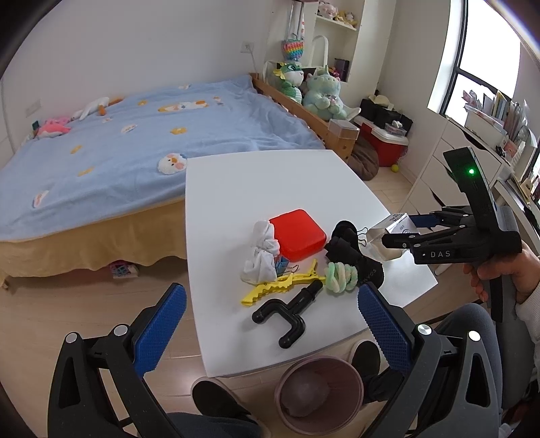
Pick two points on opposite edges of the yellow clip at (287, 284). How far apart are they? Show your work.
Real size ≈ 8.9 cm
Edges: (243, 304), (316, 271)
Size in pixels = √((316 − 243)² + (304 − 271)²) = 80 px
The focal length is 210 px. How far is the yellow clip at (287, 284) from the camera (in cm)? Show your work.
Depth = focal length × real size / size in pixels = 210 × 8.9 / 80 = 23.4 cm
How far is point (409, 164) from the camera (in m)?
1.401
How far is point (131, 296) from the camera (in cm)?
62.7
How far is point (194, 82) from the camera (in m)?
1.087
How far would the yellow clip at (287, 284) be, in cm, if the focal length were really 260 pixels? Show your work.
Depth = focal length × real size / size in pixels = 260 × 8.9 / 80 = 28.9 cm
